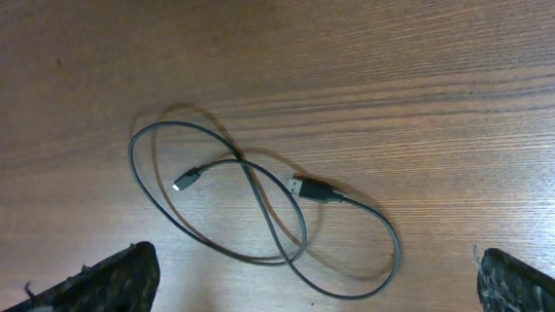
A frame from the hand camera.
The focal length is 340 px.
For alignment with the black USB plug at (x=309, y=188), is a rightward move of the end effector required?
No.
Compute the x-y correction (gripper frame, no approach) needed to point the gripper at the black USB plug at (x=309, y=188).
1.1 centimetres to the left / 8.5 centimetres down.
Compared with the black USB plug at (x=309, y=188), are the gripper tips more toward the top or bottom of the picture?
Bottom.
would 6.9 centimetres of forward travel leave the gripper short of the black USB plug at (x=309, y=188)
Yes.
